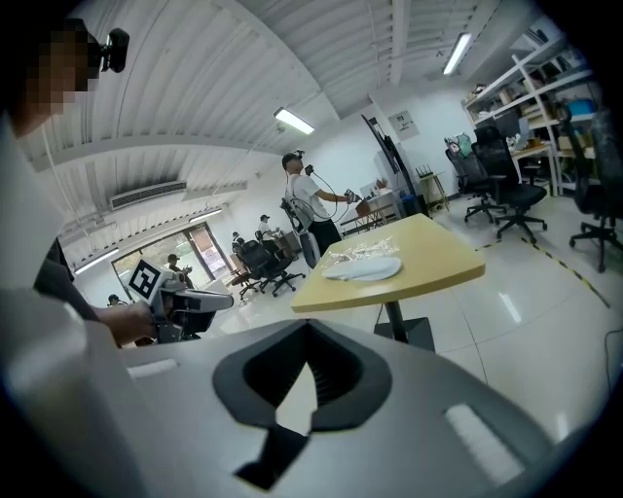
Q: From this vantage point, how far off is the spot at (444, 259)?
A: About 0.32 m
Q: From this vantage point, how far off is the spot at (225, 321)?
A: About 2.40 m
Q: From this vantage point, how far off is the spot at (378, 182)?
A: About 2.32 m
Q: From this vantage point, how far off is the spot at (446, 228)?
A: About 1.73 m
Q: From this vantage point, how far off is the spot at (366, 311)?
A: About 1.27 m
Q: From this vantage point, how far off is the spot at (275, 298)?
A: About 2.49 m
